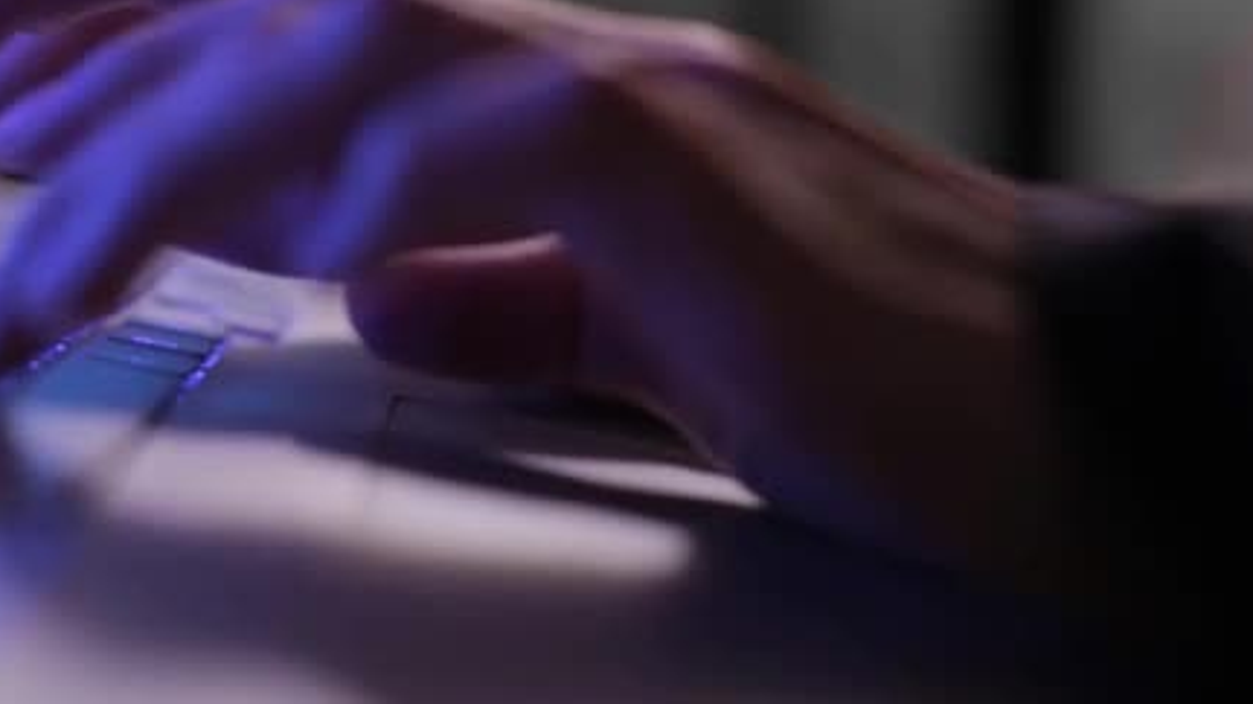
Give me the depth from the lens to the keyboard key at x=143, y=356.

33.1 centimeters

